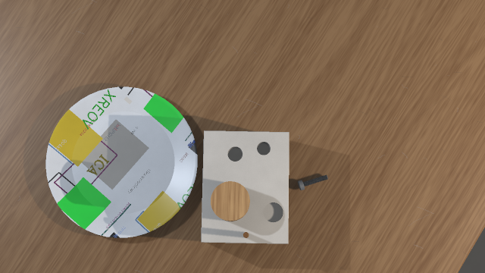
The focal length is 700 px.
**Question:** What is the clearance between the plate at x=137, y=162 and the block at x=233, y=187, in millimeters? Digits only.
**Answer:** 9

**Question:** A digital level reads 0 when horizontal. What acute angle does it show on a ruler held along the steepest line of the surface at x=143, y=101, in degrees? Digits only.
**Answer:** 21

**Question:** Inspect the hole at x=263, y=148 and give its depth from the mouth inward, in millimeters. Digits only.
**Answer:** 17

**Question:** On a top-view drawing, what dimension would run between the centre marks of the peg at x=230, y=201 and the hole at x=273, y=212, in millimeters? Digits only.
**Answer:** 47

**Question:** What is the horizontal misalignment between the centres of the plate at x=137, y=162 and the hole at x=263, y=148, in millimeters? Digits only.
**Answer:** 162

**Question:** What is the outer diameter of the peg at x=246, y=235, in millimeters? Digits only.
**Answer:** 6

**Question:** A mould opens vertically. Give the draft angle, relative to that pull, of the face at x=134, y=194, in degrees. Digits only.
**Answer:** 90

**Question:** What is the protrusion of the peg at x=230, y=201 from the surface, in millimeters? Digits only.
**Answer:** 30

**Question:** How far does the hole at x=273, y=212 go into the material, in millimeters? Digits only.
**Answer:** 5

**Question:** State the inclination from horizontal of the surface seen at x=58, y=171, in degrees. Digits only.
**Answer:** 21

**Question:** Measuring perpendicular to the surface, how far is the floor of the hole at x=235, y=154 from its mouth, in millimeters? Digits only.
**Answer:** 13

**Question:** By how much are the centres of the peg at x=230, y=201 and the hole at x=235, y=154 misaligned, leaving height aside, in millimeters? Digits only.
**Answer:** 52

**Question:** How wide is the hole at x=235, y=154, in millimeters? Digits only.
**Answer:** 16

